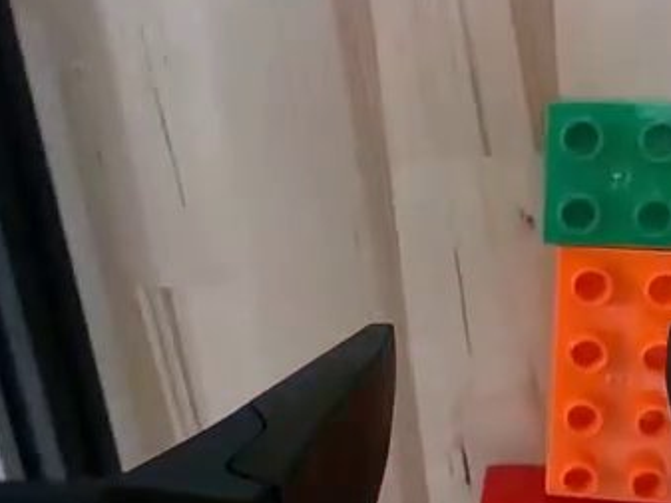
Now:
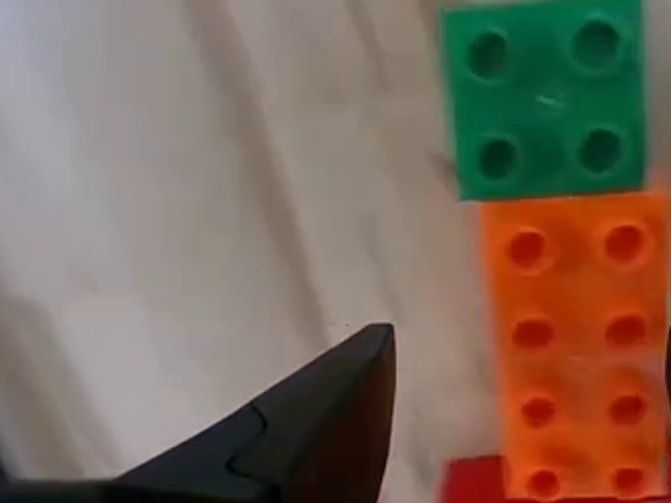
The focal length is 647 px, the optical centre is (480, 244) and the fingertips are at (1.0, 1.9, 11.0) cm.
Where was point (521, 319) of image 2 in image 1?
[578, 340]
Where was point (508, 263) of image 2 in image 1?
[574, 295]
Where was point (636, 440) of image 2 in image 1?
[657, 450]
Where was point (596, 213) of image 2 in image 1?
[647, 263]
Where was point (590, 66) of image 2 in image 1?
[654, 154]
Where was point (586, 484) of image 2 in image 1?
[613, 484]
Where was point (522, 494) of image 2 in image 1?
[559, 487]
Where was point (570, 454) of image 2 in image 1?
[603, 457]
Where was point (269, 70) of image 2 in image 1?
[400, 128]
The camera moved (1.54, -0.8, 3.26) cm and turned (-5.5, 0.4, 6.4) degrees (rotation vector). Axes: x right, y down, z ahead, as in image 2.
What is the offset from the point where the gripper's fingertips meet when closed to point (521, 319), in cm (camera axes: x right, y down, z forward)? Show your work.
Same point in image 1: (578, 340)
Lens distortion: small
With the camera's turn undone = (578, 340) rotated by (5.5, -0.4, -6.4) degrees = (579, 266)
Shift in x = 579 − 521 = 58 px
Pixels from centre = 579 − 480 = 99 px
Depth = (focal length × move right − pixels from centre × move ahead) ÷ shift = (647 × 1.54 − 99 × 3.26) ÷ 58 = (996.38 − 322.74) ÷ 58 = 673.64 ÷ 58 = 11.6 cm
Right of the camera = (x − centre x) × depth ÷ focal length = (521 − 480) × 11.6 ÷ 647 = 0.7 cm
Down from the camera = (y − centre y) × depth ÷ focal length = (319 − 244) × 11.6 ÷ 647 = 1.3 cm
Offset = (right, down, depth) − fingertips = (0.7, 1.3, 11.6) − (1.0, 1.9, 11.0) = (-0.3, -0.6, 0.6) cm
Is that point where the fingertips would close? maybe
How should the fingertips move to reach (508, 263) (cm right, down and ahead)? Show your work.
Same point in image 1: (574, 295)
Lens distortion: small
With the camera's turn undone = (574, 295) rotated by (5.5, -0.4, -6.4) degrees = (571, 222)
Shift in x = 571 − 508 = 63 px
Pixels from centre = 571 − 480 = 91 px
Depth = (focal length × move right − pixels from centre × move ahead) ÷ shift = (647 × 1.54 − 91 × 3.26) ÷ 63 = (996.38 − 296.66) ÷ 63 = 699.72 ÷ 63 = 11.1 cm
Right of the camera = (x − centre x) × depth ÷ focal length = (508 − 480) × 11.1 ÷ 647 = 0.5 cm
Down from the camera = (y − centre y) × depth ÷ focal length = (263 − 244) × 11.1 ÷ 647 = 0.3 cm
Offset = (right, down, depth) − fingertips = (0.5, 0.3, 11.1) − (1.0, 1.9, 11.0) = (-0.5, -1.6, 0.1) cm
Is that point where the fingertips would close? maybe
